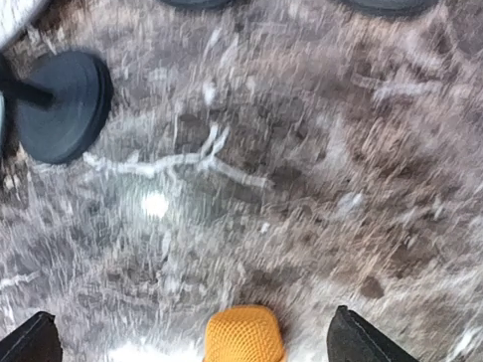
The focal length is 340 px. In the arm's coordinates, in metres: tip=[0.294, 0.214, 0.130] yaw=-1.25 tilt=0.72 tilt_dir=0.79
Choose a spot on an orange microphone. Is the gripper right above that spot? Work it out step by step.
Orange microphone: pixel (245, 355)
Where the gripper would land: (266, 276)
Error right in the image ~ -0.002 m
Error up in the image ~ -0.036 m
Image right, in the arm's axes = (cos(yaw), sin(yaw)) = (cos(-1.25), sin(-1.25)) = (0.315, -0.949)
Image up, in the arm's axes = (-sin(yaw), cos(yaw)) = (0.949, 0.315)
Move = error right * image right + error up * image up = -0.002 * (0.315, -0.949) + (-0.036) * (0.949, 0.315) = (-0.035, -0.009) m
New position = tip + move = (0.294, 0.214) + (-0.035, -0.009) = (0.259, 0.205) m
Length of the move = sqrt((-0.035)**2 + (-0.009)**2) = 0.036 m
Lined up (within 0.02 m)? 0.036 >= 0.02, so no
